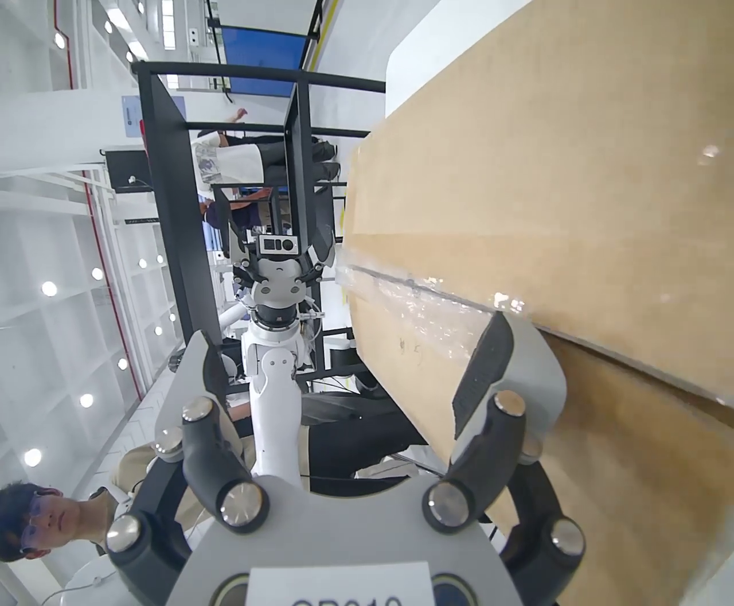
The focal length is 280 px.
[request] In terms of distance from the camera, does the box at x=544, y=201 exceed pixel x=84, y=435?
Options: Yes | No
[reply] No
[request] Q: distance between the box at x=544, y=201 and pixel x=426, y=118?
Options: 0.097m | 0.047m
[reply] 0.097m
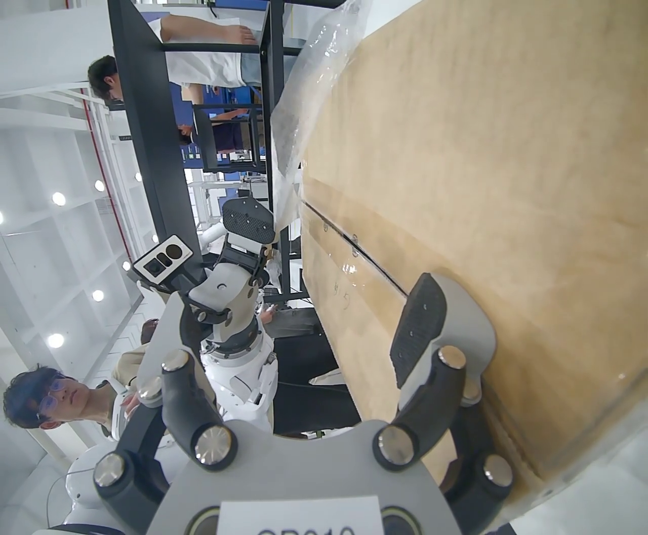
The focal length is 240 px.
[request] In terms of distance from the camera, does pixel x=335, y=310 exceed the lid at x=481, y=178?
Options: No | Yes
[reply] Yes
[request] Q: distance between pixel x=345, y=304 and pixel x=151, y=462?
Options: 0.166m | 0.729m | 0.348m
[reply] 0.166m
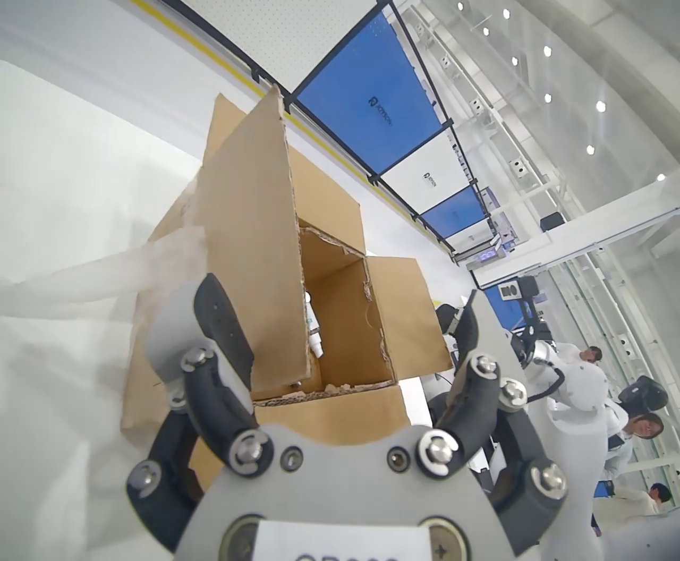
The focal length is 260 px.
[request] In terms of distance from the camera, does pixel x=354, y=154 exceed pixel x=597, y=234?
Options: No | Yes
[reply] No
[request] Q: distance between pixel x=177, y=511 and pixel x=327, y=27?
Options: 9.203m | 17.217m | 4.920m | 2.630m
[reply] 2.630m
